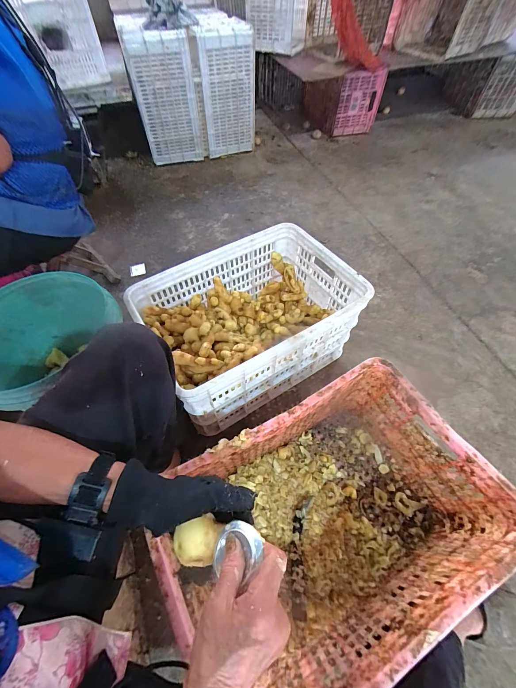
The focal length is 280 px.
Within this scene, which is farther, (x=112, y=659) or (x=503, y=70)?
(x=503, y=70)

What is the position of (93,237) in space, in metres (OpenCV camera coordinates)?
(-0.742, -0.479, 1.216)

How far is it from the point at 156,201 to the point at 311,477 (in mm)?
1429

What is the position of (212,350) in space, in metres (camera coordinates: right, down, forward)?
(-0.120, 0.015, 0.719)

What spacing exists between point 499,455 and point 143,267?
130.7 centimetres

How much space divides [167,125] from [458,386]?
1.813 meters

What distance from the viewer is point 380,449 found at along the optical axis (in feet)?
2.362

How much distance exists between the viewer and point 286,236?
0.826m

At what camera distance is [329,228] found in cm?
122.8

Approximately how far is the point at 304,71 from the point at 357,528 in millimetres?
1875

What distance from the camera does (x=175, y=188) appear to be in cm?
145.4

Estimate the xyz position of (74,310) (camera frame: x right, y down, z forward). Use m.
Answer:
(-0.467, -0.086, 0.684)

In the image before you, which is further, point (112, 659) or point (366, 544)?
point (366, 544)

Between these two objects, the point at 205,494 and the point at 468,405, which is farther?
the point at 468,405

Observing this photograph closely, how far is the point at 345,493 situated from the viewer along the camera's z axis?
2.188 feet

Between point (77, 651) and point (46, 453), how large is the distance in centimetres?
19.6

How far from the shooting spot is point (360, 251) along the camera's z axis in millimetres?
1138

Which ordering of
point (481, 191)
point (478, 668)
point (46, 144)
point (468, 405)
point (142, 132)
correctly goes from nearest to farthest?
1. point (478, 668)
2. point (46, 144)
3. point (468, 405)
4. point (481, 191)
5. point (142, 132)

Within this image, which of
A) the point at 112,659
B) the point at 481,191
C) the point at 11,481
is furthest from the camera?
the point at 481,191

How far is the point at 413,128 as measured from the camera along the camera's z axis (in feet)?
5.664

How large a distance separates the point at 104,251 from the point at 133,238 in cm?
14.9

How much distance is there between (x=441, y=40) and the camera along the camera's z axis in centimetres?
154.5

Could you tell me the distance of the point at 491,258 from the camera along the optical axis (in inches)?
43.59
